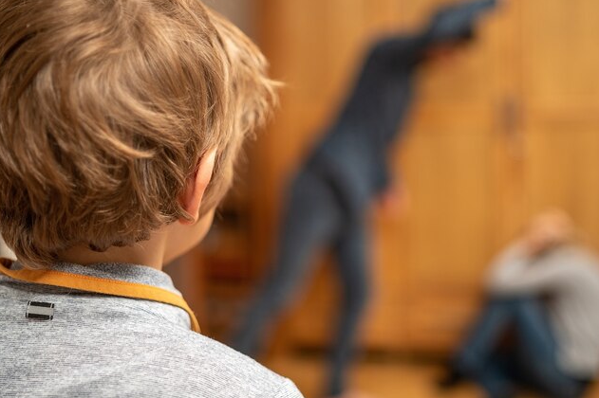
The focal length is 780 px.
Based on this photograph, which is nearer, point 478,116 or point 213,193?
point 213,193

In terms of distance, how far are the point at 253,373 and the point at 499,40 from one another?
2855 mm

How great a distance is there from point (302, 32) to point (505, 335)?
159cm

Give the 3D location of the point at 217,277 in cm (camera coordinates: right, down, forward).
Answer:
(-39, 38, 376)

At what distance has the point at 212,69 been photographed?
0.65m

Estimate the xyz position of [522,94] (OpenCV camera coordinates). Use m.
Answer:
(0.93, -0.44, 3.23)

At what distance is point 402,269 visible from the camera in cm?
343

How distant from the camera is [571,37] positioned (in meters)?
3.18

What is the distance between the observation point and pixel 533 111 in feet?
10.6

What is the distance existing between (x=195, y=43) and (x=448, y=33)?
248 cm

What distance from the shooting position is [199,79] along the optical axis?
641mm

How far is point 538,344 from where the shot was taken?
2999mm

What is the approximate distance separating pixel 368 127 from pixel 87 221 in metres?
2.44

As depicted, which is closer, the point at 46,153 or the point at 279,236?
the point at 46,153

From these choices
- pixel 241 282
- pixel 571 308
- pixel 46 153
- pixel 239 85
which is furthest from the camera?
pixel 241 282

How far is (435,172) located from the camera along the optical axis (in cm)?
333

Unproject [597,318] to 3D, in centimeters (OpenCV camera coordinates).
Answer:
(116, 47, 302)

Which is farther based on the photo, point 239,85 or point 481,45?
point 481,45

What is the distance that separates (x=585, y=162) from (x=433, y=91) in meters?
0.69

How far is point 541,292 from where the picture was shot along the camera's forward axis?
3.10m

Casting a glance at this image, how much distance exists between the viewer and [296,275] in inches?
115

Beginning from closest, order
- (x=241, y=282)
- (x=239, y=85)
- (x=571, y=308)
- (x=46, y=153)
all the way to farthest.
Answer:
(x=46, y=153) < (x=239, y=85) < (x=571, y=308) < (x=241, y=282)

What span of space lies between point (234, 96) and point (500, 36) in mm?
2710
